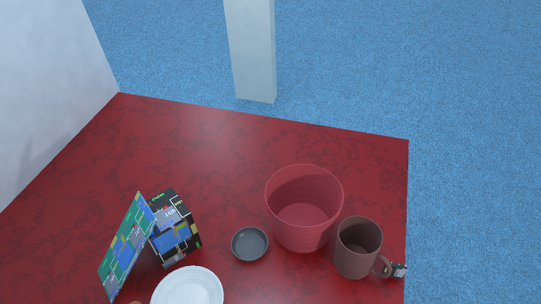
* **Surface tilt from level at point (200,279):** 31°
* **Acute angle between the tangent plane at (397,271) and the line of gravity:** 1°
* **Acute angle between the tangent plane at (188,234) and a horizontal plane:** 90°
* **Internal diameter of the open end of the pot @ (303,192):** 180 millimetres
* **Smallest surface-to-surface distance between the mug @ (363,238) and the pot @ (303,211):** 14 millimetres
